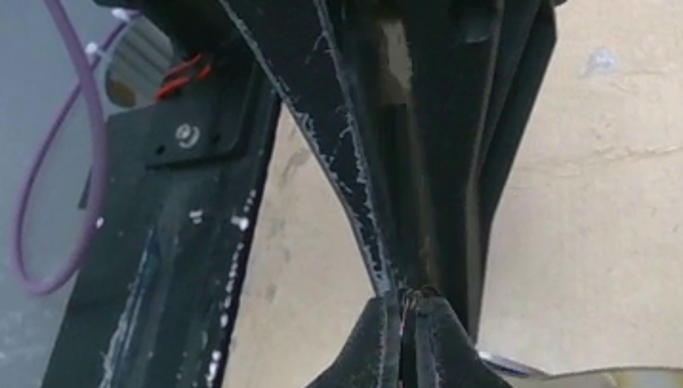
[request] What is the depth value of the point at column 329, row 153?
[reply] About 0.156 metres.
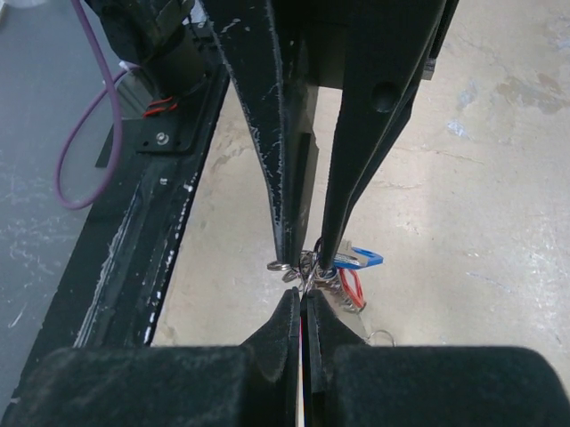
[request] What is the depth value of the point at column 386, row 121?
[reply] About 0.111 metres.
